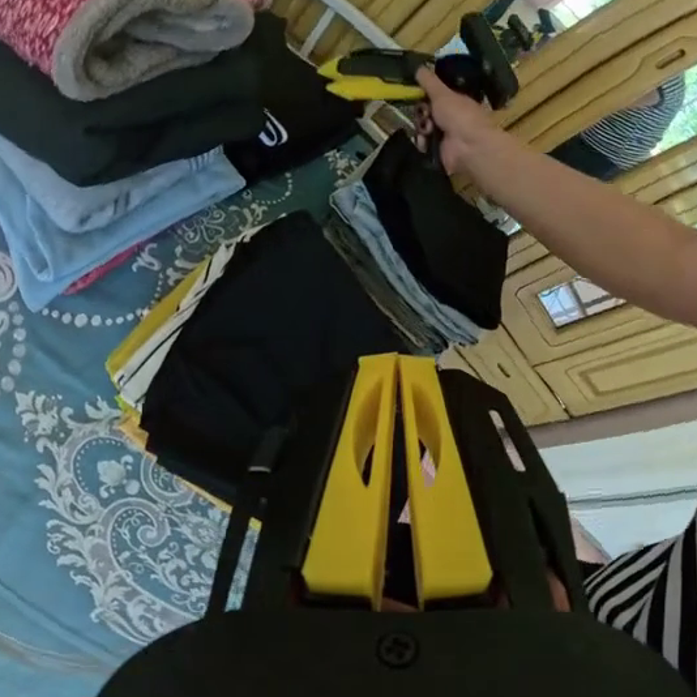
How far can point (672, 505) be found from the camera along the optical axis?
1398mm

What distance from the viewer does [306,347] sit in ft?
1.444

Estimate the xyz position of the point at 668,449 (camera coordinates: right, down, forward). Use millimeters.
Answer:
(1404, 432, 1179)

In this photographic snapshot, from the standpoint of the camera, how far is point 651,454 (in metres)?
1.255

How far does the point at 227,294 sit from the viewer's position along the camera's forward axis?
1.339 feet

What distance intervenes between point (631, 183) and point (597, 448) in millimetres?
1192

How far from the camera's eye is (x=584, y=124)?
69.3 centimetres

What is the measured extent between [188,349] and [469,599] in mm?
375

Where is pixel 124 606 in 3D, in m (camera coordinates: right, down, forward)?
(-0.309, 0.326, 0.362)

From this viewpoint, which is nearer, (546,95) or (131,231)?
(131,231)

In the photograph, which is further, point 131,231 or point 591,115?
point 591,115

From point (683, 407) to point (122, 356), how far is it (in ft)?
5.782

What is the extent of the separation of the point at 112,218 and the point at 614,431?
1.791 m

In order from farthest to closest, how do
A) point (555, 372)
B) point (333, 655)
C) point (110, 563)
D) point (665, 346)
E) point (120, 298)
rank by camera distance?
point (555, 372) → point (665, 346) → point (120, 298) → point (110, 563) → point (333, 655)

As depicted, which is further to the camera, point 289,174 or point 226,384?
point 289,174

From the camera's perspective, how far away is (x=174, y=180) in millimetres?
470

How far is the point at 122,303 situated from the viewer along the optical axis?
517 mm

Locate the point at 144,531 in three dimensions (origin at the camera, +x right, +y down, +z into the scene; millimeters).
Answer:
(-282, 237, 418)

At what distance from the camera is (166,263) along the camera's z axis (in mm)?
574

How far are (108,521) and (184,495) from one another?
114mm

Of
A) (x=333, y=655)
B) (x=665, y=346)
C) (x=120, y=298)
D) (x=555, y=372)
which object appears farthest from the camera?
(x=555, y=372)

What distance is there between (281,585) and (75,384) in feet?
1.756

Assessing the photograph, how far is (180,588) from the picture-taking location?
408mm
